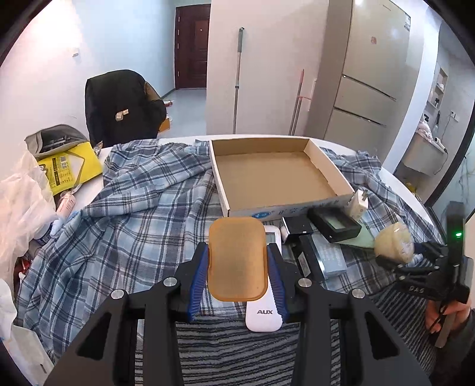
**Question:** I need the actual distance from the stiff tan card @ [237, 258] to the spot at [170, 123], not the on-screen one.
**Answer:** Approximately 2.310 m.

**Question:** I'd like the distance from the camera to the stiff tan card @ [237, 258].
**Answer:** Approximately 0.113 m.

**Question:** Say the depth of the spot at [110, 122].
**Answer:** Approximately 1.010 m.

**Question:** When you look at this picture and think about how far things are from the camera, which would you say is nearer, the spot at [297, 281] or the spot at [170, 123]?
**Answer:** The spot at [297, 281].

